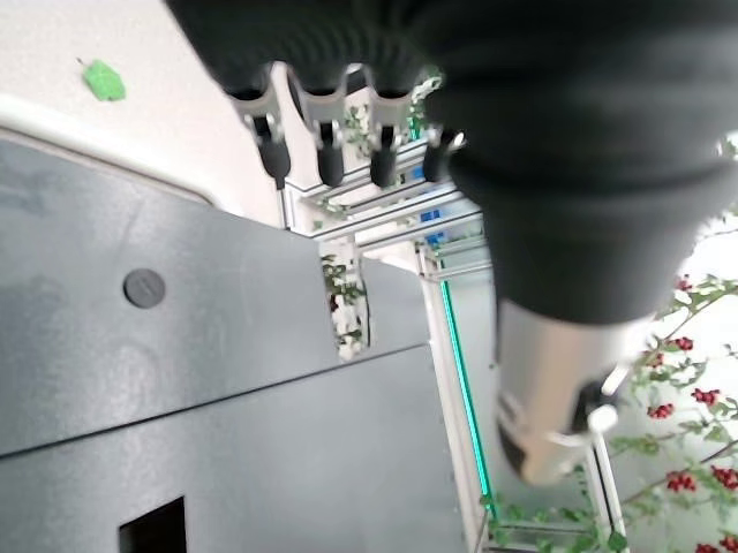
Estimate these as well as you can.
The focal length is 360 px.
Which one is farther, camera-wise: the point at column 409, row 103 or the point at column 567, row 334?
In this photo, of the point at column 409, row 103 and the point at column 567, row 334, the more distant one is the point at column 409, row 103.
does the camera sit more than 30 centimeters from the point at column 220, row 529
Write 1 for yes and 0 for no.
0
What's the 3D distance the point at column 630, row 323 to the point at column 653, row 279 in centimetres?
Measured point to point, the point at column 630, row 323 and the point at column 653, row 279 are 0.9 centimeters apart.
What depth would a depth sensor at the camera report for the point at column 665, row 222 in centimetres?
The point at column 665, row 222 is at a depth of 5.6 centimeters.
